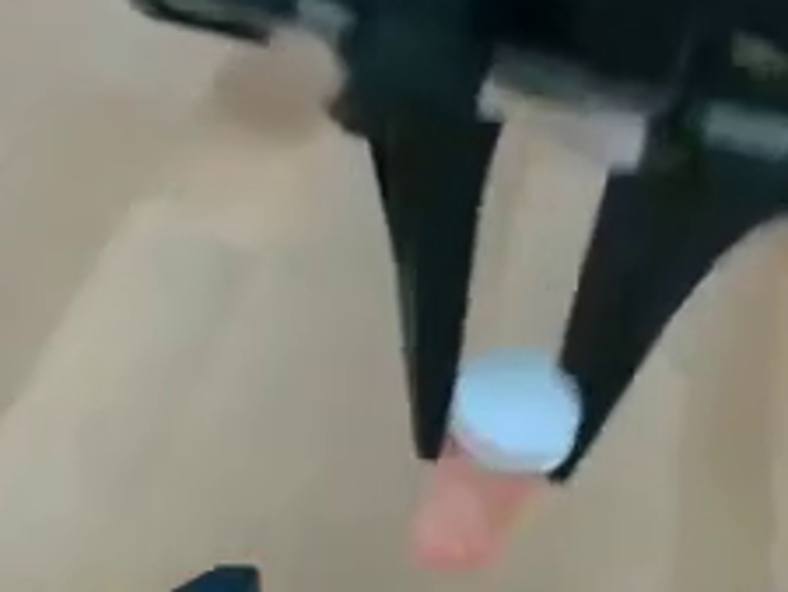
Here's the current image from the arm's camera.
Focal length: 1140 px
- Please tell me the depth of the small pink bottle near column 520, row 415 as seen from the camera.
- 24.9 centimeters or so.
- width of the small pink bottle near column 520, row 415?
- Best guess: 2.2 centimeters.
